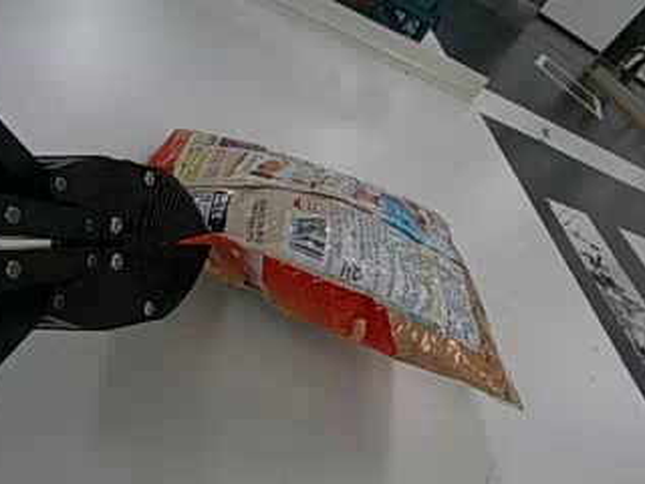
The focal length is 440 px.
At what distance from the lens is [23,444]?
0.578 ft

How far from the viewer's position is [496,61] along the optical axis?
4.511 metres

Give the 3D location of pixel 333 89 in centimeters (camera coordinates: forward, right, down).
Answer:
(50.8, 1.3, -17.7)

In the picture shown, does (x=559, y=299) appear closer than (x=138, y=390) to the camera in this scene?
No

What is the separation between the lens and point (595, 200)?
307.1 centimetres

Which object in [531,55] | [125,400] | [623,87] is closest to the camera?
[125,400]

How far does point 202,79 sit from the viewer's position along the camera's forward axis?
39.9 cm

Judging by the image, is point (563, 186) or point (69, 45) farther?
point (563, 186)

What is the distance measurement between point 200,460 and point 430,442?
0.443 ft

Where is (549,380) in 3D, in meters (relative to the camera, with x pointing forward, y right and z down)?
(0.344, 0.183, 0.111)

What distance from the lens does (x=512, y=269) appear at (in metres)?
0.428

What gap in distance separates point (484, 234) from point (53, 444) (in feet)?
1.296

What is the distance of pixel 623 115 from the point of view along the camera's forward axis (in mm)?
6047

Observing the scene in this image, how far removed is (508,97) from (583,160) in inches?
32.64

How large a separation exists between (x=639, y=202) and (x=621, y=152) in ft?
3.833

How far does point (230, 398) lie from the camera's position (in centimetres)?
22.4

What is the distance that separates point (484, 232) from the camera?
1.475 feet

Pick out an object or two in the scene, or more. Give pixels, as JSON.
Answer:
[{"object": "snack bag", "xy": [359, 263]}]
